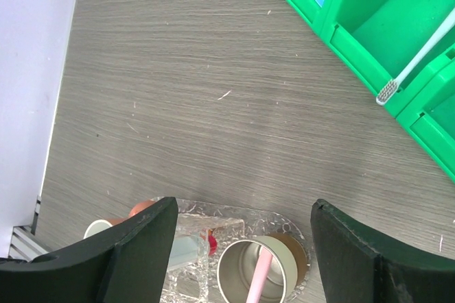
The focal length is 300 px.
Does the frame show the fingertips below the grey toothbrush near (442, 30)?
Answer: Yes.
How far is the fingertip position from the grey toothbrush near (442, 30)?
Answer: 25.4 cm.
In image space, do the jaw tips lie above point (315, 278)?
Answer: Yes.
